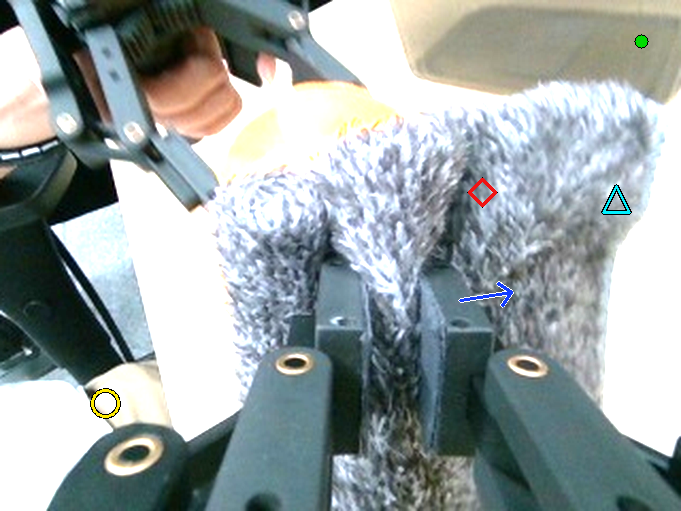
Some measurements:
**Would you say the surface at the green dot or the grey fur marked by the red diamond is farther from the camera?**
surface at the green dot

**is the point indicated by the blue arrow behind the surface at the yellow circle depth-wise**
No

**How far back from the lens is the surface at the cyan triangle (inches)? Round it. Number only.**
4

